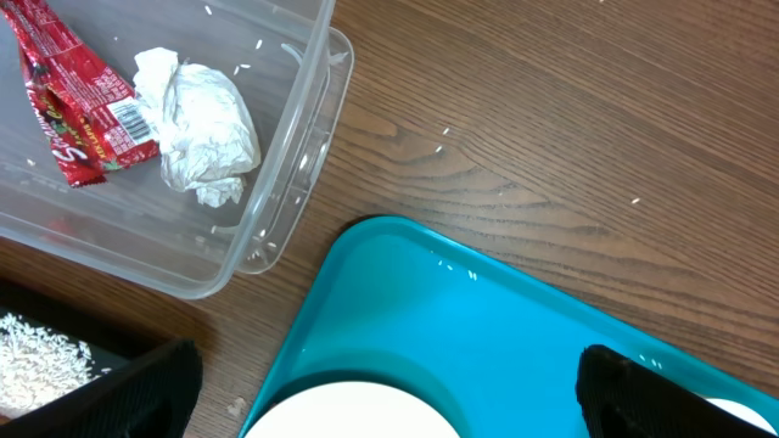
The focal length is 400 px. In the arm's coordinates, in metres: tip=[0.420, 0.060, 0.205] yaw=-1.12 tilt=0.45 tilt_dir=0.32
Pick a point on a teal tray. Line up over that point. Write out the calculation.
Teal tray: pixel (426, 320)
Where the gripper would land: (372, 260)
Offset right in the image ≈ 0.042 m
Offset up in the image ≈ -0.046 m
Image right, in the arm's axes = (cos(yaw), sin(yaw)) = (cos(-1.12), sin(-1.12)) = (0.436, -0.900)
Image up, in the arm's axes = (-sin(yaw), cos(yaw)) = (0.900, 0.436)
Move = offset right × image right + offset up × image up = 0.042 × (0.436, -0.900) + (-0.046) × (0.900, 0.436) = (-0.023, -0.058) m
New position = tip + move = (0.420, 0.060) + (-0.023, -0.058) = (0.397, 0.002) m
Length of the move = √((-0.023)² + (-0.058)²) = 0.062 m
Lined up before moving (within 0.02 m)? 0.062 ≥ 0.02, so no
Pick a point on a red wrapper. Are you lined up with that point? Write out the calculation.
Red wrapper: pixel (82, 97)
Where the gripper would land: (372, 260)
Offset right in the image ≈ -0.181 m
Offset up in the image ≈ 0.104 m
Image right, in the arm's axes = (cos(yaw), sin(yaw)) = (cos(-1.12), sin(-1.12)) = (0.436, -0.900)
Image up, in the arm's axes = (-sin(yaw), cos(yaw)) = (0.900, 0.436)
Move = offset right × image right + offset up × image up = -0.181 × (0.436, -0.900) + 0.104 × (0.900, 0.436) = (0.015, 0.208) m
New position = tip + move = (0.420, 0.060) + (0.015, 0.208) = (0.435, 0.268) m
Length of the move = √(0.015² + 0.208²) = 0.209 m
Lined up (within 0.02 m)? 0.209 ≥ 0.02, so no
